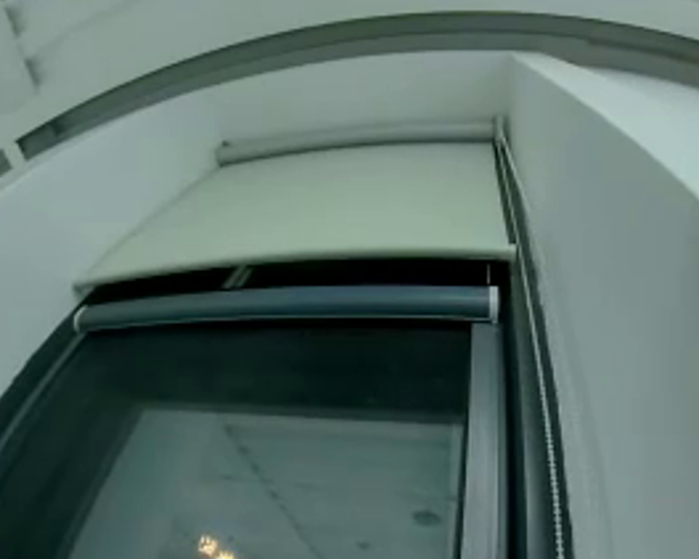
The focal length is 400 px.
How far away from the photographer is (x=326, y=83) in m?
1.113

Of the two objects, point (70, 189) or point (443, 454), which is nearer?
point (443, 454)

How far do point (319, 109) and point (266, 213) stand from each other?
486 millimetres

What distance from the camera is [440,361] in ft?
1.539

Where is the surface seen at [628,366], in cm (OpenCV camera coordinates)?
(15.4, 3.8, 18.9)

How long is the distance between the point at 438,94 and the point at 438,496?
3.325ft

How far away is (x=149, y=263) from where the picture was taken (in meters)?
0.712

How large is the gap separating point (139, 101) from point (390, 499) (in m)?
1.540

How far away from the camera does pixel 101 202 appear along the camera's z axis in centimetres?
80.1

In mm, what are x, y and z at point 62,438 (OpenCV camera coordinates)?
(-407, 186, 470)

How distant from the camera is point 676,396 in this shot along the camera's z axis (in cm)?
13.2

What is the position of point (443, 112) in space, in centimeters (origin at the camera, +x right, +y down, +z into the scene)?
(23.2, -44.3, 107.2)

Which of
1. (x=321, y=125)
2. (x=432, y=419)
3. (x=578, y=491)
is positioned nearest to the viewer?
(x=578, y=491)

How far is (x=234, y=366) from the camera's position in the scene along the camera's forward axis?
1.718 feet

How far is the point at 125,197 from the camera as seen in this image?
0.866 m

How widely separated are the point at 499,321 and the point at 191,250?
0.527 meters

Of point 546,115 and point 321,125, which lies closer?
point 546,115

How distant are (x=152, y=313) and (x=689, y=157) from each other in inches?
25.72

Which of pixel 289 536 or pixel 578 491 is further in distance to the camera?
pixel 289 536

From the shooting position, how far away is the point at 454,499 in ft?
1.026

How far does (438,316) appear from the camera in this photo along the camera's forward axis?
1.656ft

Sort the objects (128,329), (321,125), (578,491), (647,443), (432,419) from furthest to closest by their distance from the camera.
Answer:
(321,125), (128,329), (432,419), (578,491), (647,443)

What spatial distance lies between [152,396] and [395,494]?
1.187 feet
